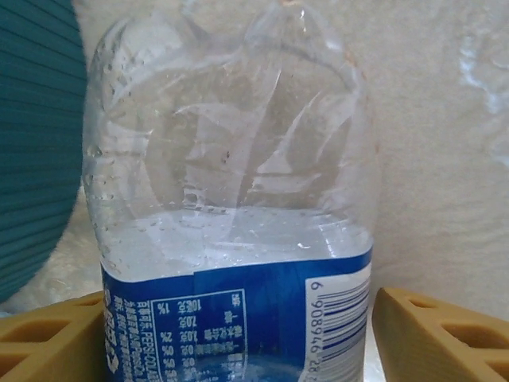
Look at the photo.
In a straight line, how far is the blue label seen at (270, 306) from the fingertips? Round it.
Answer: ~0.03 m
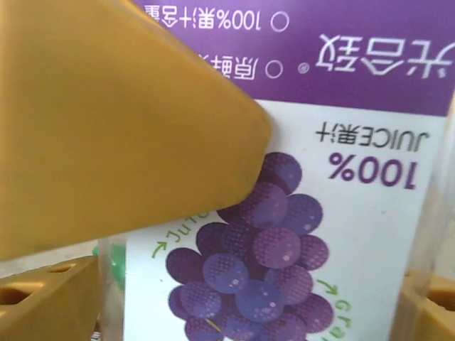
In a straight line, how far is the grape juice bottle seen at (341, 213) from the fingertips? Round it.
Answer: ~0.05 m
